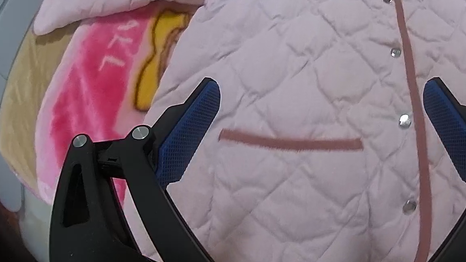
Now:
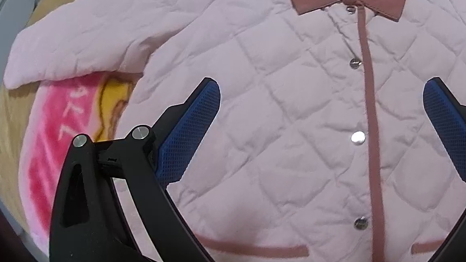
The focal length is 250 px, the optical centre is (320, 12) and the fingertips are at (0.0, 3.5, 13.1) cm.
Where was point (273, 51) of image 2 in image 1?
out of view
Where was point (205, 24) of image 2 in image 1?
out of view
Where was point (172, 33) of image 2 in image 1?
out of view
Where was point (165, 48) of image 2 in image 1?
out of view
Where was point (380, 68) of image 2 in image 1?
[408, 4]
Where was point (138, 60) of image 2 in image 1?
out of view
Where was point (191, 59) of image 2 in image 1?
out of view
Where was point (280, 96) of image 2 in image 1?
[330, 17]
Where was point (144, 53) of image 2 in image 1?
out of view
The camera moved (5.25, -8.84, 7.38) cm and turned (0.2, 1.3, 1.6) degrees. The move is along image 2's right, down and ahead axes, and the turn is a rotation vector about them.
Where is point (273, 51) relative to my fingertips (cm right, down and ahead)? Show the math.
In image 1: out of view, so can't triangulate
Depth by eye ≈ 31.1 cm
Right of the camera ≈ -6.0 cm
Down from the camera ≈ 4.9 cm
From the fingertips = (right, down, depth) − fingertips = (-6.0, 4.9, 31.1) − (0.0, 3.5, 13.1) = (-6.0, 1.4, 18.0) cm
Between the fingers? no
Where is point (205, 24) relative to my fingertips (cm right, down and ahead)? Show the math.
In image 1: out of view, so can't triangulate
Depth by eye ≈ 31.4 cm
Right of the camera ≈ -15.6 cm
Down from the camera ≈ 1.5 cm
From the fingertips = (right, down, depth) − fingertips = (-15.6, 1.5, 31.4) − (0.0, 3.5, 13.1) = (-15.6, -2.0, 18.3) cm
Between the fingers? no
